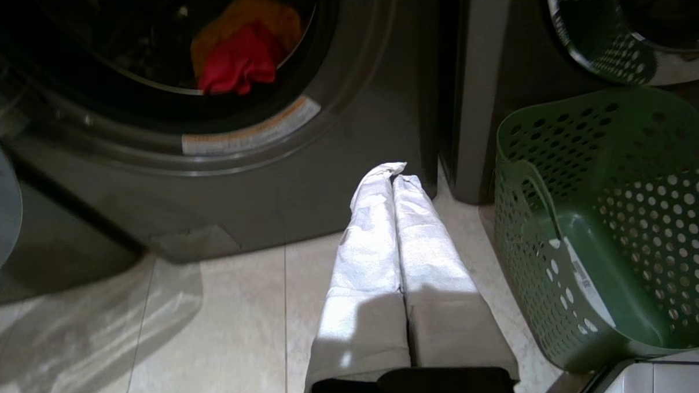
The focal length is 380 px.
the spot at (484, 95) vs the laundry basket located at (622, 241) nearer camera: The spot at (484, 95)
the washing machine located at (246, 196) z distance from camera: 0.710 m
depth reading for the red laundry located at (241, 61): 0.631 m
